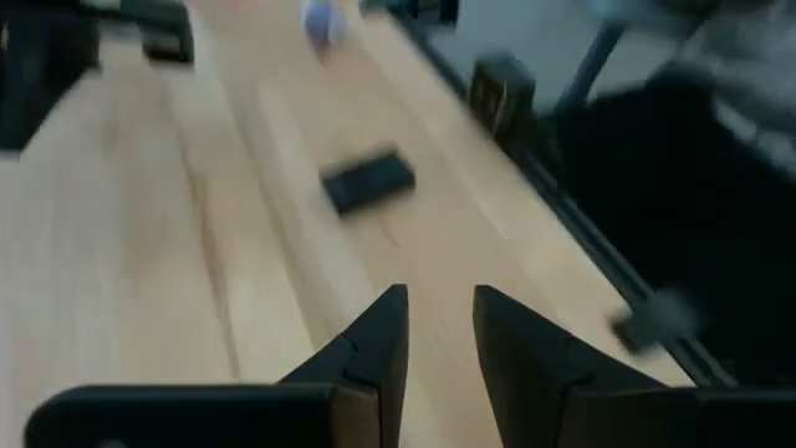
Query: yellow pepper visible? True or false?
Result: False
Query: Can you see the black block? True or false?
Result: True
